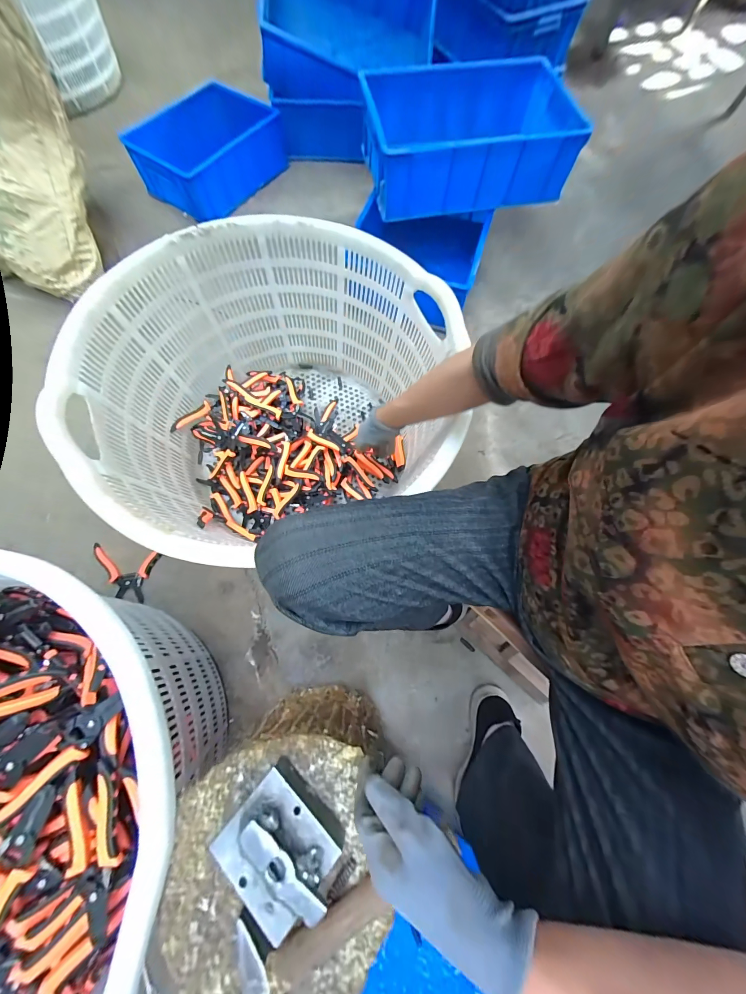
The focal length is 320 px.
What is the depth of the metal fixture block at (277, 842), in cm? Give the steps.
Edges: (239, 808), (326, 912)
Physical span ~ 12.5 cm
Apparent span = sqrt((326 - 239)**2 + (912 - 808)**2) = 136 px
Distance = focal length * physical span / apparent span = 320 * 12.5 / 136 = 29.4 cm
